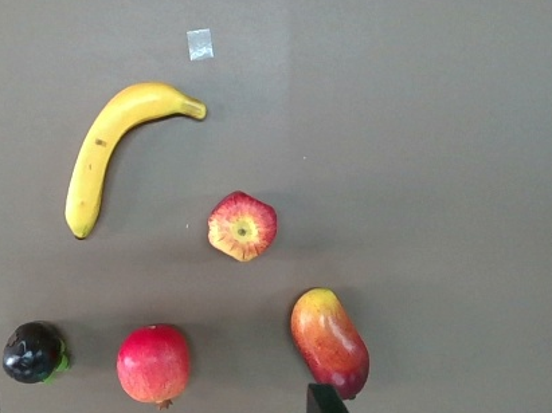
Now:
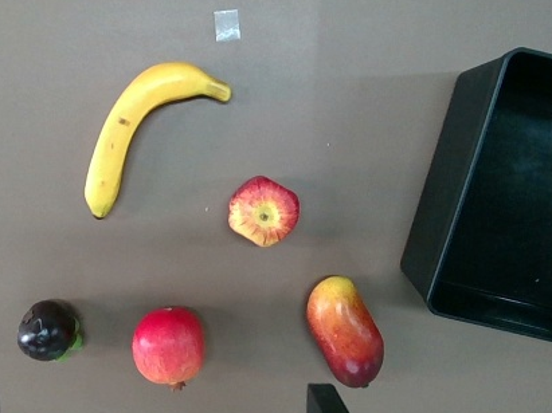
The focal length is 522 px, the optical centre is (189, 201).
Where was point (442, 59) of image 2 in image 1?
[413, 70]
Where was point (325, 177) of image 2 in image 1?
[304, 190]
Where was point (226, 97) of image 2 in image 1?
[201, 114]
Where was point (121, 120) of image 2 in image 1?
[98, 141]
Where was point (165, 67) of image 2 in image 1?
[140, 87]
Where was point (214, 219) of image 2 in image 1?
[194, 235]
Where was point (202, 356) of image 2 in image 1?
[187, 373]
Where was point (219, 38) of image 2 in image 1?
[193, 57]
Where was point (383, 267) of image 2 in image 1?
[366, 277]
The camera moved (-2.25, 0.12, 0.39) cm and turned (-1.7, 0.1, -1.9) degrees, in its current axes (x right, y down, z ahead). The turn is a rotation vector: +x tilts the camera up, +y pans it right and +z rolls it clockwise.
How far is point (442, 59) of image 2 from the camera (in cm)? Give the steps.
In image 1: (413, 70)
Lens distortion: small
Without the rotation = (413, 70) rotated by (1.7, -0.1, 1.9) degrees = (418, 61)
Disparity in x = 418 - 442 = -24 px
Pixels from centre = 418 - 189 = 229 px
Depth = (focal length × move right - pixels from centre × move ahead) / disparity = (522 × (-2.25) - 229 × 0.39) / (-24) = (-1174.5 - 89.31) / (-24) = -1263.81 / (-24) = 52.7 cm
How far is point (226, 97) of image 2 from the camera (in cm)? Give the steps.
In image 1: (201, 114)
Lens distortion: small
Without the rotation = (201, 114) rotated by (1.7, -0.1, 1.9) degrees = (203, 98)
Disparity in x = 203 - 226 = -23 px
Pixels from centre = 203 - 189 = 14 px
Depth = (focal length × move right - pixels from centre × move ahead) / disparity = (522 × (-2.25) - 14 × 0.39) / (-23) = (-1174.5 - 5.46) / (-23) = -1179.96 / (-23) = 51.3 cm
